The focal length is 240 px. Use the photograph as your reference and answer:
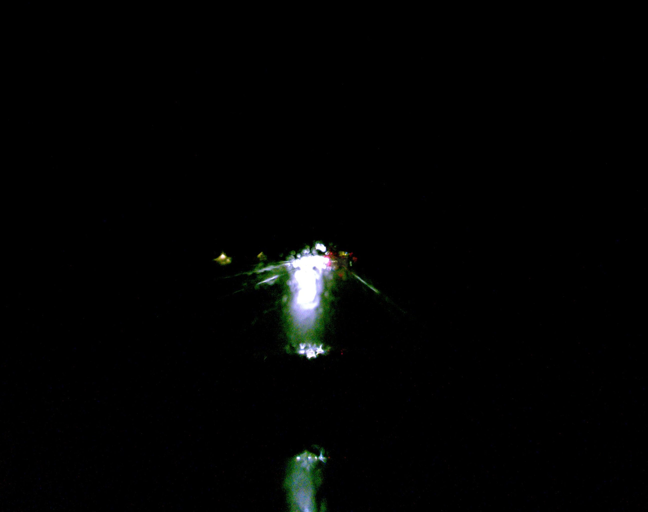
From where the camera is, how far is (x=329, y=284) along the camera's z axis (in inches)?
494

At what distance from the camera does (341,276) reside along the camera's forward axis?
26.6m

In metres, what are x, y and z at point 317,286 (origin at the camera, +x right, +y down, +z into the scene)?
(-0.52, 1.50, 11.62)

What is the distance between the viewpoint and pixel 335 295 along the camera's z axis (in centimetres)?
874

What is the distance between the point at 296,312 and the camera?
6.82 metres

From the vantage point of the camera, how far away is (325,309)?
273 inches

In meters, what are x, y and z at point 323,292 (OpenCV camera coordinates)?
(-0.20, 1.52, 9.79)

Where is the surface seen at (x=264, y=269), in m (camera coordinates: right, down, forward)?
(-7.23, 1.65, 27.56)

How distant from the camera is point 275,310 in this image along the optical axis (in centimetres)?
662

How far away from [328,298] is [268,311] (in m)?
2.29

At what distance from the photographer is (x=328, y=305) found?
733 cm

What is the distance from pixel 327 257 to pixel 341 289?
16.0 m

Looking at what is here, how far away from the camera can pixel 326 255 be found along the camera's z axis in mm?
26593

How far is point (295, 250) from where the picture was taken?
255ft
